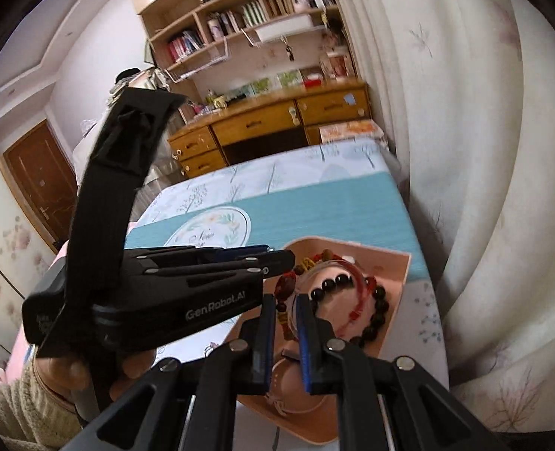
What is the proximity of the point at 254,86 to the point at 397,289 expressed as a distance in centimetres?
165.8

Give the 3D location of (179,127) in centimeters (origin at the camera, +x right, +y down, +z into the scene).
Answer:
(-69.6, -70.4, 142.6)

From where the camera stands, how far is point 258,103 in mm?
1083

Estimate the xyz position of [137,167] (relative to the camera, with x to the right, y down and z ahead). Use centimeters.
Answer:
(-5.4, -2.3, 7.5)

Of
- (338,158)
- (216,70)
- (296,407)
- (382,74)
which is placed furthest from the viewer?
(216,70)

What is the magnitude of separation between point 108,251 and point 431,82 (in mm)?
416

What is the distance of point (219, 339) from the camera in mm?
235

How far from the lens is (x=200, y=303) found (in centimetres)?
8.1

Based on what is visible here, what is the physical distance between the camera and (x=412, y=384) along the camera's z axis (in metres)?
0.050

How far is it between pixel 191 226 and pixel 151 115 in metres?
0.395

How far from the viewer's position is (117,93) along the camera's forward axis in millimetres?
1254

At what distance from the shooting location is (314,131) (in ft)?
3.504

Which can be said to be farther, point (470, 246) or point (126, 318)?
point (470, 246)

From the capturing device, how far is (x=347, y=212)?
1.075 feet

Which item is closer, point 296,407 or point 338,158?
point 296,407

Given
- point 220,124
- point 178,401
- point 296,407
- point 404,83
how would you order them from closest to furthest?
1. point 178,401
2. point 296,407
3. point 404,83
4. point 220,124

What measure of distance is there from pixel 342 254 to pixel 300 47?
5.042 feet

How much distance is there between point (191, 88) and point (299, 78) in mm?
801

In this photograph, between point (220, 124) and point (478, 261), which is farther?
point (220, 124)

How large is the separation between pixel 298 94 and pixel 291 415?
114.1cm

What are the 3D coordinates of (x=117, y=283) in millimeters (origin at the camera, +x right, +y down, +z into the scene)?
(-64, 21, 73)

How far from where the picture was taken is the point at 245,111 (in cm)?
107.8

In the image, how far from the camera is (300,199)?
1.284ft
